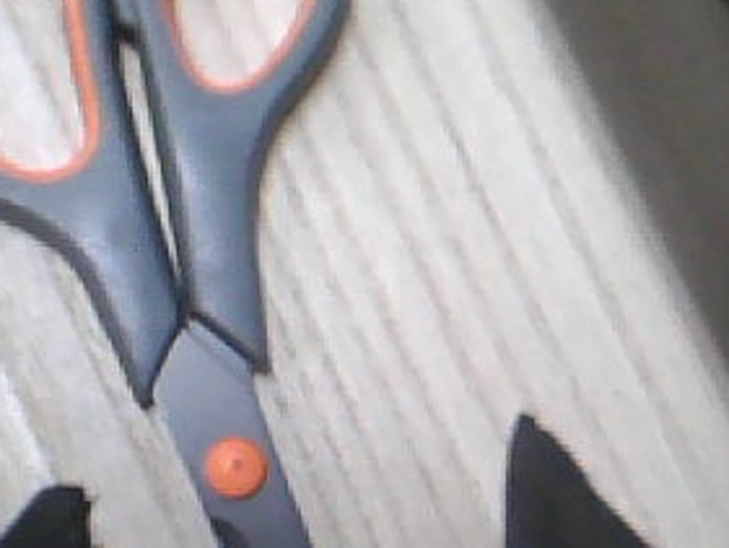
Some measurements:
the spot at pixel column 343, row 76 observed depth: 24.0 cm
line length the spot at pixel column 514, row 284 to the spot at pixel column 6, row 380: 9.4 cm
viewer distance to the spot at pixel column 514, row 284: 23.9 cm
the spot at pixel column 660, row 359 / the spot at pixel column 3, row 359 distance: 11.9 cm
